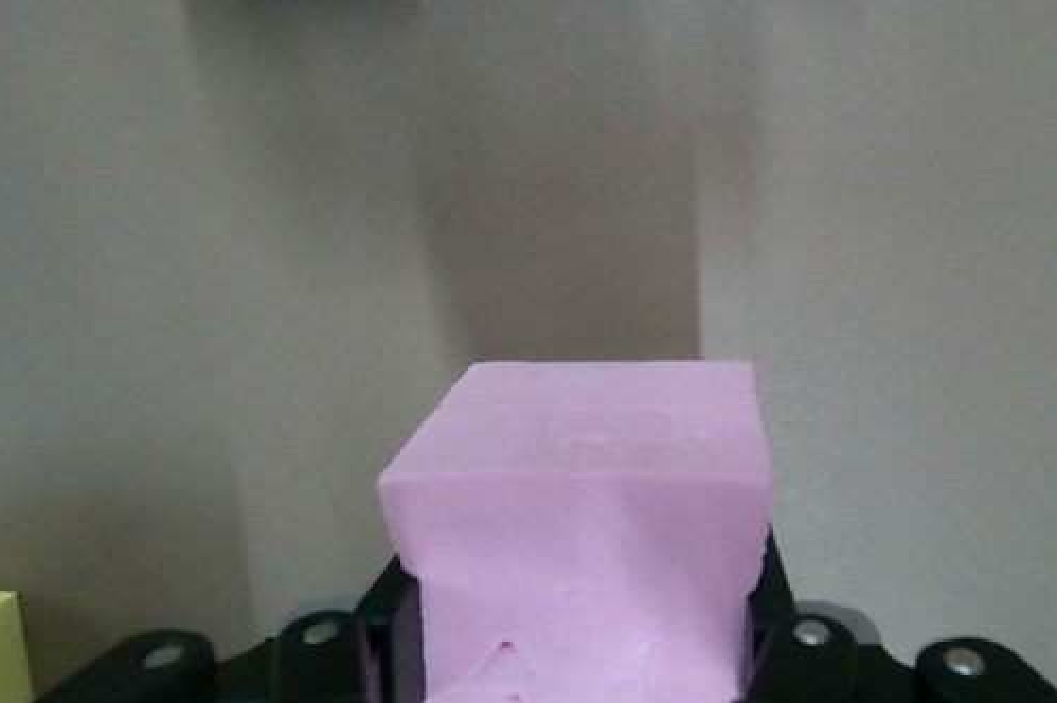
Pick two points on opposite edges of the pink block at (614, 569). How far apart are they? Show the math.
Physical span ≈ 5.7 cm
Edges: (405, 569), (759, 569)
Span in pixels = 759 - 405 = 354 px
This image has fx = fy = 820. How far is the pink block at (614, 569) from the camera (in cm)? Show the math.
Depth = focal length × physical span / span in pixels = 820 × 5.7 / 354 = 13.2 cm
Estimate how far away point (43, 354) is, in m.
0.23
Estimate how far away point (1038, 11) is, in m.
0.22
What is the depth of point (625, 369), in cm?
16.3
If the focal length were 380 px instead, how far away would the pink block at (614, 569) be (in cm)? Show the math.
Depth = focal length × physical span / span in pixels = 380 × 5.7 / 354 = 6.1 cm
